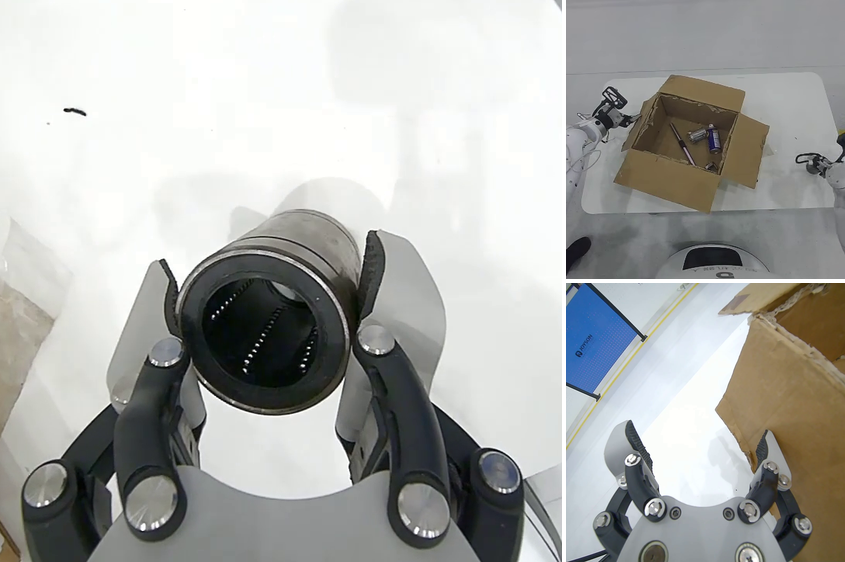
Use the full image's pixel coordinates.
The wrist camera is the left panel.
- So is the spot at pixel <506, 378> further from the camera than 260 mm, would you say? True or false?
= false
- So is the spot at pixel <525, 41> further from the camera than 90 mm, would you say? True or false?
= true
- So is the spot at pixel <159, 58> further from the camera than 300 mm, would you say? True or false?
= false
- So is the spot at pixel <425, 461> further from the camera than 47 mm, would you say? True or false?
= true
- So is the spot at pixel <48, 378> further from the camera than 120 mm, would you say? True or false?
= true
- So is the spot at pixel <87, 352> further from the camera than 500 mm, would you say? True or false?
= false
